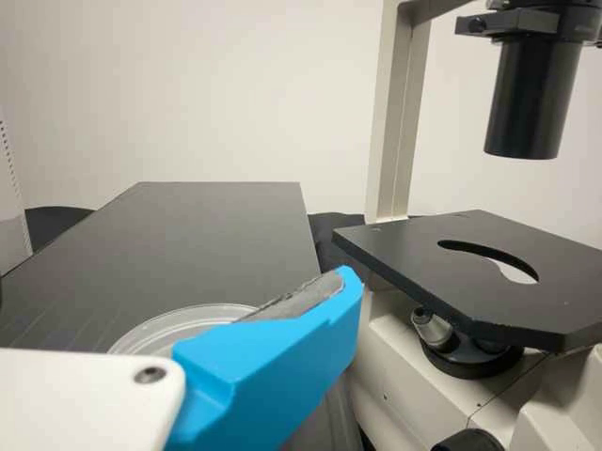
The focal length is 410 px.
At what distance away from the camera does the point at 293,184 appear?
63.8 centimetres

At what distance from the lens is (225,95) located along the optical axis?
0.980 m

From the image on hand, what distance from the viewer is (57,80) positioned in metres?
0.979

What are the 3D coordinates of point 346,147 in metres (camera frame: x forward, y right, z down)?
(1.013, 0.111, -0.190)

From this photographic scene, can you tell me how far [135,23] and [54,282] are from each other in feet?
2.671

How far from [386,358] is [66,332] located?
0.818ft

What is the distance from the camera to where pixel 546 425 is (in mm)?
238

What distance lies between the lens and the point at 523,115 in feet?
0.876

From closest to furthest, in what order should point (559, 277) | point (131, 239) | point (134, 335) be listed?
point (134, 335) < point (559, 277) < point (131, 239)

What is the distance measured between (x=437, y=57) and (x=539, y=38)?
75.3 cm

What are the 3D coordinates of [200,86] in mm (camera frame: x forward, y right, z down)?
(975, -239, -327)

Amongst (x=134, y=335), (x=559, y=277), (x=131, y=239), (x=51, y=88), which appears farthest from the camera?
(x=51, y=88)

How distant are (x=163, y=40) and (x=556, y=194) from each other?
101.1cm

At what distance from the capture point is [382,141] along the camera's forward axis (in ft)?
1.316

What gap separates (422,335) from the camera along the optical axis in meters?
0.307

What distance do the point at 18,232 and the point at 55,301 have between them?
1.178 ft

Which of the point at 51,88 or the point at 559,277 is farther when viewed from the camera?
the point at 51,88

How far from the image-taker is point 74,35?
3.103 feet

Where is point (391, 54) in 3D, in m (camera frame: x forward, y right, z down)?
(0.375, 0.082, -0.155)

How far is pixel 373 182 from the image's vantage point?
1.374 feet

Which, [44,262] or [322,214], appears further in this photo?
[322,214]

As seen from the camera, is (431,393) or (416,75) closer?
(431,393)

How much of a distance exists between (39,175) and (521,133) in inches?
44.55
